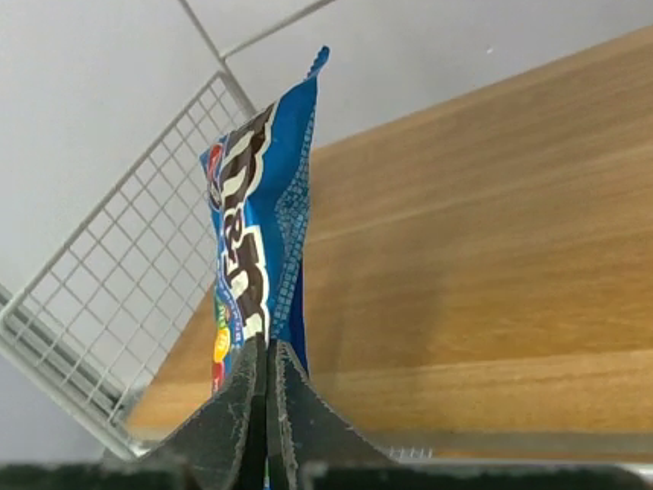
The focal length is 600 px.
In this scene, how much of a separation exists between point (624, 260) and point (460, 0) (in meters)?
0.321

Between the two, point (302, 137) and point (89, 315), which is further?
point (89, 315)

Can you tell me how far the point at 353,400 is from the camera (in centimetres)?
17.6

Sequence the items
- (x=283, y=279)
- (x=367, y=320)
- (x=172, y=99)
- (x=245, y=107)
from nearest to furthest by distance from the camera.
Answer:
(x=283, y=279)
(x=367, y=320)
(x=245, y=107)
(x=172, y=99)

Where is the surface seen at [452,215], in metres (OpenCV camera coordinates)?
(0.046, -0.011, 0.224)

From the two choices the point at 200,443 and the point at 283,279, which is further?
the point at 283,279

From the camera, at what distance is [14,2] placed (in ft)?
1.532

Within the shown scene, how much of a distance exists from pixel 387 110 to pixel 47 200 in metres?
0.355

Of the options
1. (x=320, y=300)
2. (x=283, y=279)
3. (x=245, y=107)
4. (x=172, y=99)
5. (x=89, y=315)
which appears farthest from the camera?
(x=89, y=315)

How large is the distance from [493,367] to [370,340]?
4.5 cm

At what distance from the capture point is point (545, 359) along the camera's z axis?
0.153 meters

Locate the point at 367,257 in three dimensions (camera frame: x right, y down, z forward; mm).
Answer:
(15, 5, 232)

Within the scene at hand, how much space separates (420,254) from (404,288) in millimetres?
16

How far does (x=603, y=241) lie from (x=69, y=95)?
1.563ft

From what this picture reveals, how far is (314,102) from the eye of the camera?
0.541ft

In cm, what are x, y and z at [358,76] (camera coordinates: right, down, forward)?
(2.4, -13.3, 48.0)

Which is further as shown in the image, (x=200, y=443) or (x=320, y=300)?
(x=320, y=300)

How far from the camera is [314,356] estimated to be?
0.664 ft

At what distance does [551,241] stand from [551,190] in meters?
0.026

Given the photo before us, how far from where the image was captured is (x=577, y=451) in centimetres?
13.5

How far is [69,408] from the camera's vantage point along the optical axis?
212 mm

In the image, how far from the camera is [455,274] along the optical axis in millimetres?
197

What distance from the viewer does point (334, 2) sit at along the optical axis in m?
0.445
